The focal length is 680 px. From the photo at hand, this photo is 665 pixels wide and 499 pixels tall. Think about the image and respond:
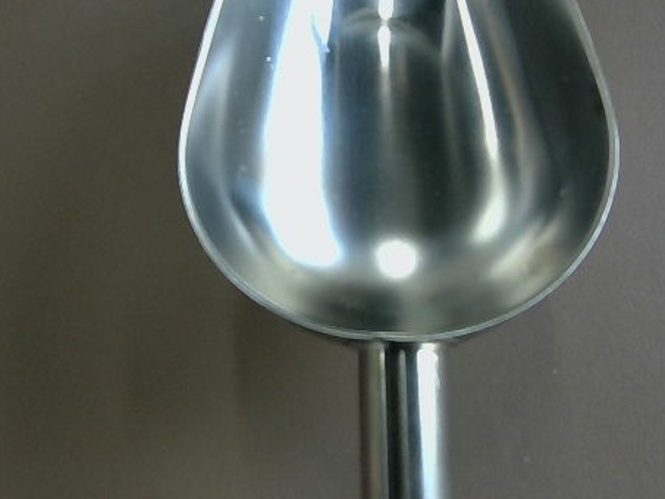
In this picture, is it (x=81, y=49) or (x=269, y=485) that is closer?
(x=269, y=485)

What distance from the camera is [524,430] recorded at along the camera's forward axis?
20.0cm

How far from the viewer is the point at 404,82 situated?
0.617 ft

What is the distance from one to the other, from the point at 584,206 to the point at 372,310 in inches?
2.14

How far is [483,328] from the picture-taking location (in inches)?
5.20

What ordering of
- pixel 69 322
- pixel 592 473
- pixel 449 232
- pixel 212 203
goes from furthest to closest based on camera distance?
1. pixel 69 322
2. pixel 592 473
3. pixel 449 232
4. pixel 212 203

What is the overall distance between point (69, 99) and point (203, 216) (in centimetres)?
10.8

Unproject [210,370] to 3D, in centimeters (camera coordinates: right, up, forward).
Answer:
(-3.7, -3.7, 21.0)

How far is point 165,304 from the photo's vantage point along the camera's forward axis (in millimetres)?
215

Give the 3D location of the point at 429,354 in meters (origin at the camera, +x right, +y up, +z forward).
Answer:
(0.016, -0.018, 0.114)

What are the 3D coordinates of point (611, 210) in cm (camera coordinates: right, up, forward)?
(8.6, 1.2, 20.7)

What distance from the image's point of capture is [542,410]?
0.200 m

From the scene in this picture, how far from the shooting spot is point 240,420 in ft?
0.681

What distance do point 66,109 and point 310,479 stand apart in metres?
0.143

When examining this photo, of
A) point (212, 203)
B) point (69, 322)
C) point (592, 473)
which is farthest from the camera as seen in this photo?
point (69, 322)

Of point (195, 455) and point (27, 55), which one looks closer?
point (195, 455)

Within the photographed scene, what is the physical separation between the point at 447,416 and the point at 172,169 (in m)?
0.116

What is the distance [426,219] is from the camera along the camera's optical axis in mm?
177

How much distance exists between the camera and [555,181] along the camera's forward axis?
0.538 ft

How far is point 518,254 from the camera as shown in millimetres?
163

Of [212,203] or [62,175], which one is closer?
[212,203]

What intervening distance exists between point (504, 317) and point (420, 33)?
95 millimetres

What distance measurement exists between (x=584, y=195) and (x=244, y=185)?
79 millimetres
